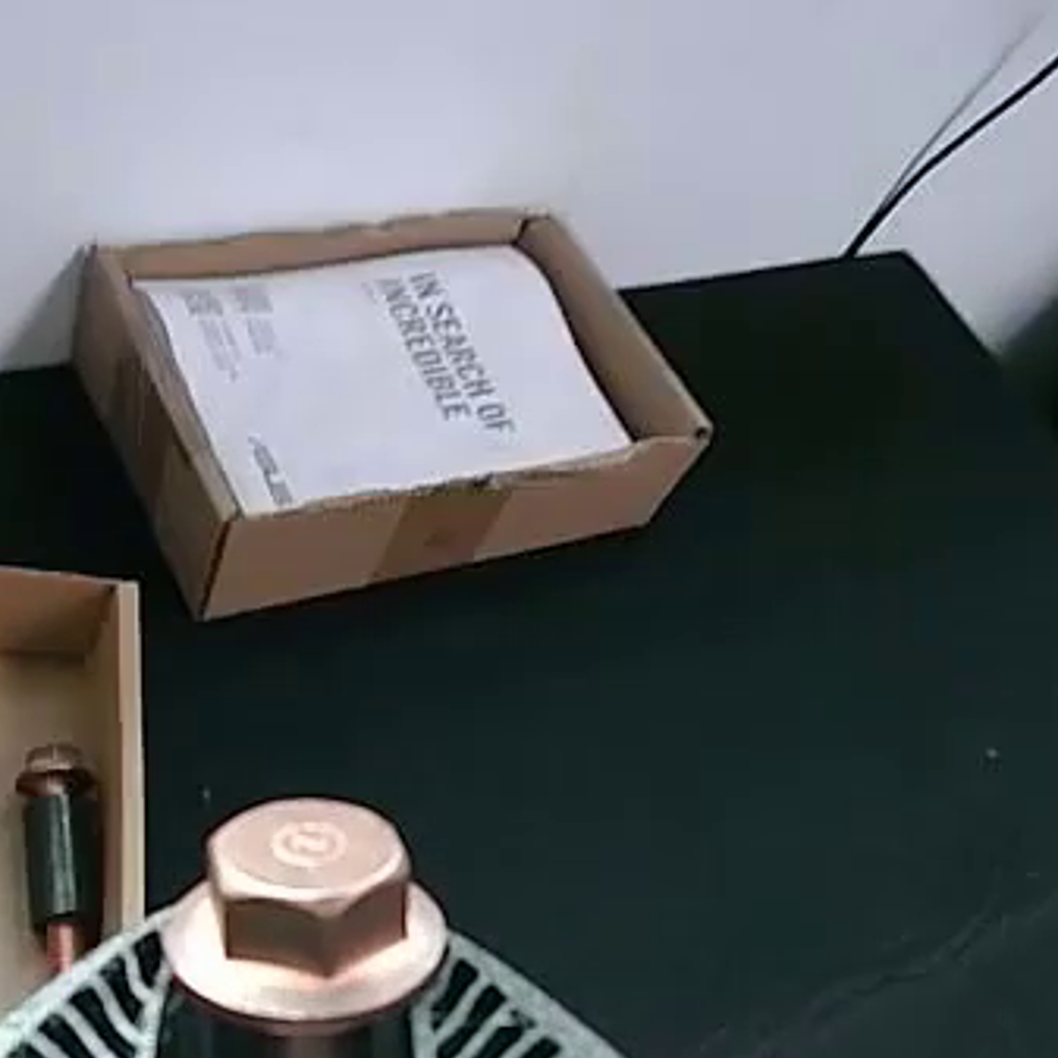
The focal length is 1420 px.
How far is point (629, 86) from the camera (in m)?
0.530
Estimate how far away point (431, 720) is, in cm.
48.1
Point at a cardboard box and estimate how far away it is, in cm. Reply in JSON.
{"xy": [237, 560], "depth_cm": 45.8}
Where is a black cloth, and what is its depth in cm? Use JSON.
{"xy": [858, 780], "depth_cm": 52.7}
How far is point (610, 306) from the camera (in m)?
0.560
